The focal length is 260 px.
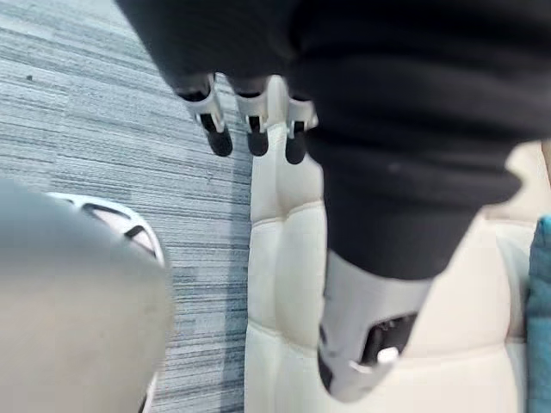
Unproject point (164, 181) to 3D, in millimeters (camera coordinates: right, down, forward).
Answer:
(-237, -67, 525)

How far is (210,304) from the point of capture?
1.698ft

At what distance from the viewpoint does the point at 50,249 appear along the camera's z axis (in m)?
0.13

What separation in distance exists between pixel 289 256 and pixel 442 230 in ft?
1.10

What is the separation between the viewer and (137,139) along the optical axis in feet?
1.70

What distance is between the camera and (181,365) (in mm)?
478

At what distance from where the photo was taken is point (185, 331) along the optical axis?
490 mm

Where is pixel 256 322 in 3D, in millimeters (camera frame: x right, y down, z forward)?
(-48, 197, 475)

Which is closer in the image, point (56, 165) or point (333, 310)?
point (333, 310)

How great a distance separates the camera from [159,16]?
67 millimetres

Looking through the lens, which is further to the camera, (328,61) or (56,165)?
(56,165)

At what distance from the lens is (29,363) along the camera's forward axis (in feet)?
0.37

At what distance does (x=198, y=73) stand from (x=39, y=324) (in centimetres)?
13.0

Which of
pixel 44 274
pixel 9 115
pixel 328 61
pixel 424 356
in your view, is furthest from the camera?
pixel 9 115

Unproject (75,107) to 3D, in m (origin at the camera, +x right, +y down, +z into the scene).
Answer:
(-0.382, -0.198, 0.481)

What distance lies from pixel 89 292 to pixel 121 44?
0.61 metres

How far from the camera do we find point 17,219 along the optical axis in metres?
0.12

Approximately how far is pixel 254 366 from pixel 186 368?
127 mm

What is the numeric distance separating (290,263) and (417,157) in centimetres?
34.2

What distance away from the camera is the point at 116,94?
0.51 meters

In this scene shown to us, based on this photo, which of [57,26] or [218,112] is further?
[57,26]

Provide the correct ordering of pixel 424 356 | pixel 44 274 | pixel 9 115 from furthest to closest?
pixel 9 115, pixel 424 356, pixel 44 274

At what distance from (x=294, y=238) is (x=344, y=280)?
31.2cm
